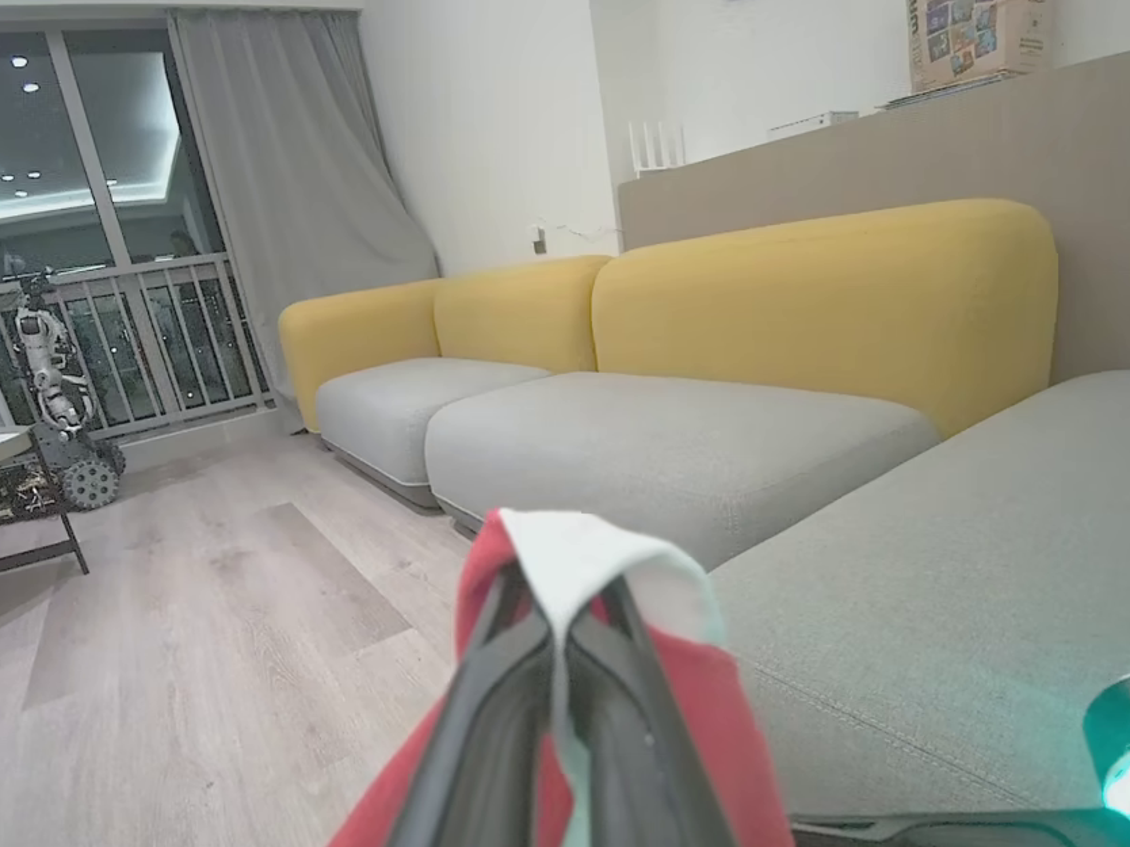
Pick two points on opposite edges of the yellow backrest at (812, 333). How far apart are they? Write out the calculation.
Physical size ≈ 120.6 cm
Edges: (597, 358), (1056, 306)
Size in pixels = √((1056 - 597)² + (358 - 306)²) = 462 px
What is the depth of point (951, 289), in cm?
115.1
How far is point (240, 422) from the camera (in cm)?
355.1
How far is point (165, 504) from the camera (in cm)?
259.8
